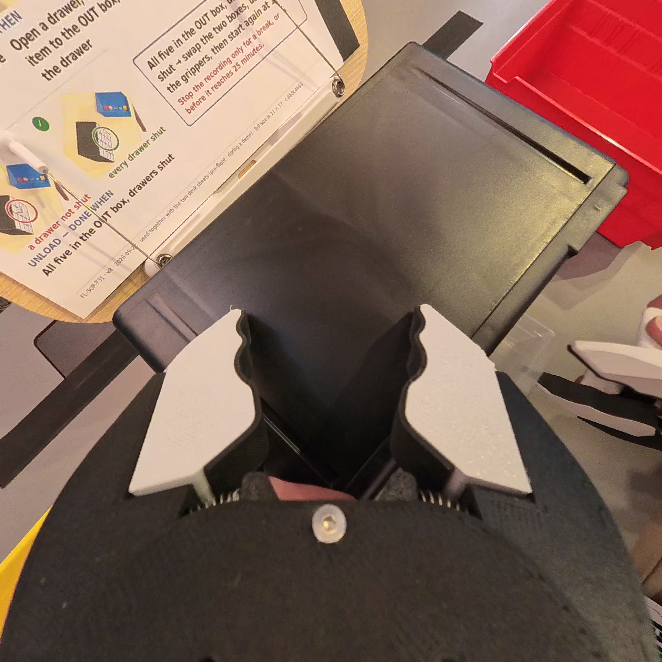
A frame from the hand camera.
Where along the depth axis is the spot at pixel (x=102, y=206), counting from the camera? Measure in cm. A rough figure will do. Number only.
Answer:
18
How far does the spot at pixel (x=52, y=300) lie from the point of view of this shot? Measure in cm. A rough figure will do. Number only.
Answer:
18
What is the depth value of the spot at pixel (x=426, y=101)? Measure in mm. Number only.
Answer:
169
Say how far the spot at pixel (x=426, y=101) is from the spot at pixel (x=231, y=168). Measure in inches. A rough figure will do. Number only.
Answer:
5
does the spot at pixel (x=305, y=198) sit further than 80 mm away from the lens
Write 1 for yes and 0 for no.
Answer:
1
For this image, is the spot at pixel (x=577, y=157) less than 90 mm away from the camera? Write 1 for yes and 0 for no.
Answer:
0
